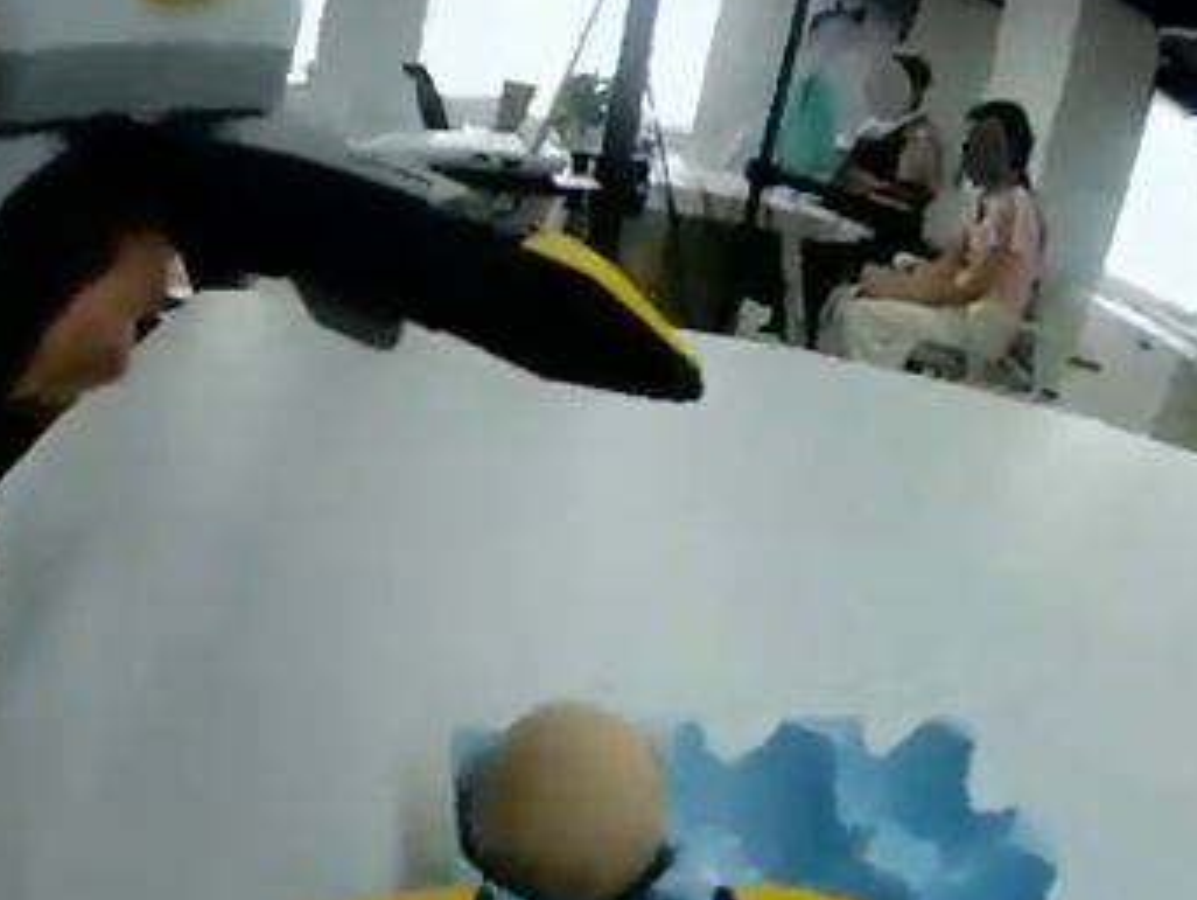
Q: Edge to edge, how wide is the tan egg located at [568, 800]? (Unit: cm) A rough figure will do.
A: 4 cm
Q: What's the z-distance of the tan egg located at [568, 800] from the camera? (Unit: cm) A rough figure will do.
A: 13 cm
